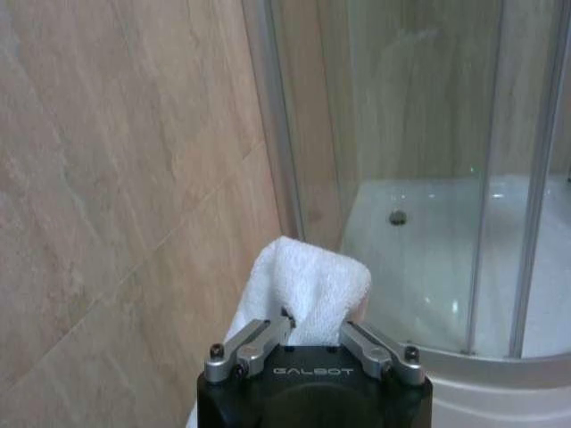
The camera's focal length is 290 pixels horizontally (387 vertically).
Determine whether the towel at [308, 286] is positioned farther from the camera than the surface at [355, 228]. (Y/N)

N.

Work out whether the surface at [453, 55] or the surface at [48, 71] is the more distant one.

The surface at [453, 55].

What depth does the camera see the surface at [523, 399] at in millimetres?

593 mm.

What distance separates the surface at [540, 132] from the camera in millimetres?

443 mm.

